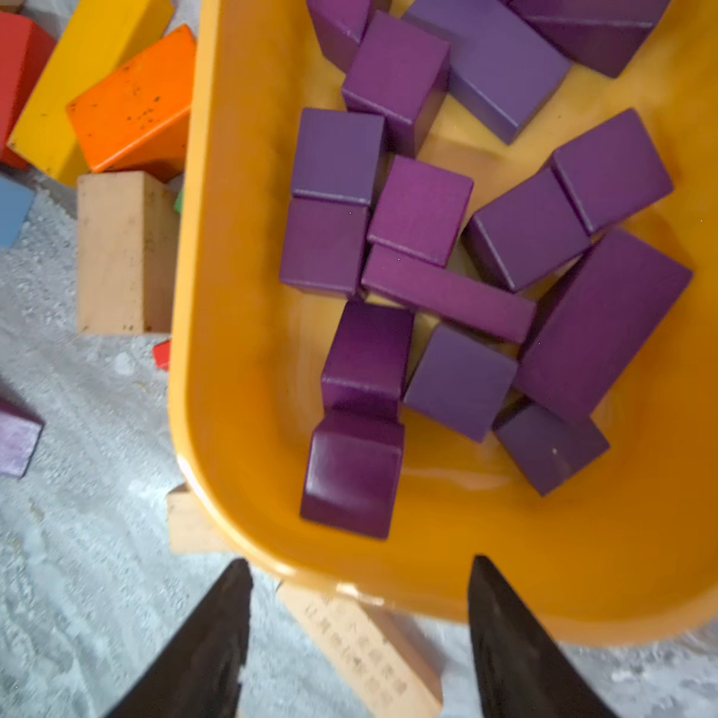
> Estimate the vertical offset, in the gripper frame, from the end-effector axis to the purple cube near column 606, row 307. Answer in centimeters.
up 4.1 cm
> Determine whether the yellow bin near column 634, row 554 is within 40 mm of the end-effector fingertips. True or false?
false
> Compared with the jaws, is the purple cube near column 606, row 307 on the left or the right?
right
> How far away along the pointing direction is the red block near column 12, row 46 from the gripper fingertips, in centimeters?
~15.4 cm
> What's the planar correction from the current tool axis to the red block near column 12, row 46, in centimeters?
left 15.5 cm, up 12.2 cm
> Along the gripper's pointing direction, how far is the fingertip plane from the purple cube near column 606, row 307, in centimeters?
~6.1 cm
